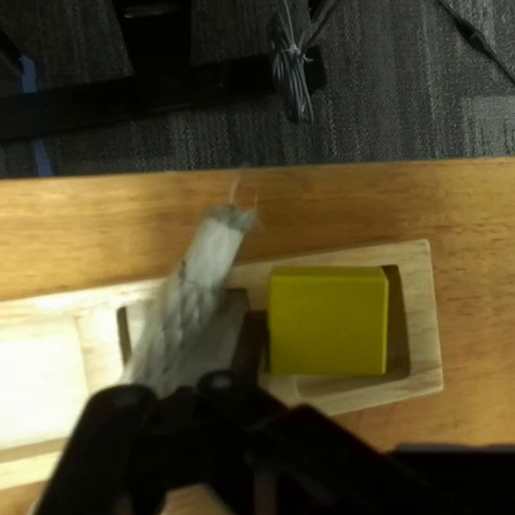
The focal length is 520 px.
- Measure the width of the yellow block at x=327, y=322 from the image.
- Around 31 millimetres, I'd say.
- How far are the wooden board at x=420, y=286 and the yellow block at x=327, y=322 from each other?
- I'd say 49 millimetres.
